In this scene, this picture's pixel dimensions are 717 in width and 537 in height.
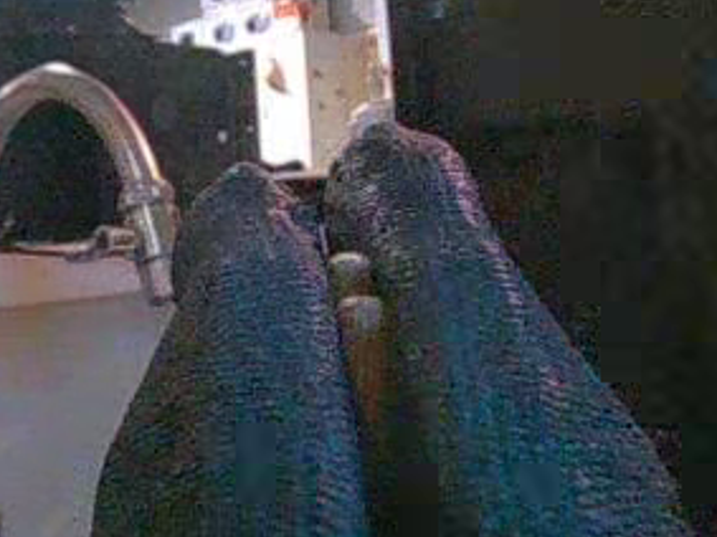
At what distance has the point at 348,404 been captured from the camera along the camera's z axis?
0.069 m

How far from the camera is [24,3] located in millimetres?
759

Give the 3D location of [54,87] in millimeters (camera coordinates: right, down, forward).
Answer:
(-149, -88, 484)

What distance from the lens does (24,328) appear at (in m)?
0.645

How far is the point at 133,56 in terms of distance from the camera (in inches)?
30.45

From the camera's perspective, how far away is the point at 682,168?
592 mm

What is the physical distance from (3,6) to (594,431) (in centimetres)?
77.6

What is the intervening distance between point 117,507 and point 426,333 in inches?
0.90

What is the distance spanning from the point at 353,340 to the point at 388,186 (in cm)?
1.5

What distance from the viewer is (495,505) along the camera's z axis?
0.062m

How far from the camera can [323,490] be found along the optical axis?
0.063m

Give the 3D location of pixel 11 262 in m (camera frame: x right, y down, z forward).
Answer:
(-0.210, -0.003, 0.606)

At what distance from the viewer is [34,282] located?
0.621 meters

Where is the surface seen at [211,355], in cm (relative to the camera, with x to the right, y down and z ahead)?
(-1.0, 0.6, 6.8)

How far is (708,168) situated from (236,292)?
0.551m

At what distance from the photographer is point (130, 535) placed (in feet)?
0.204
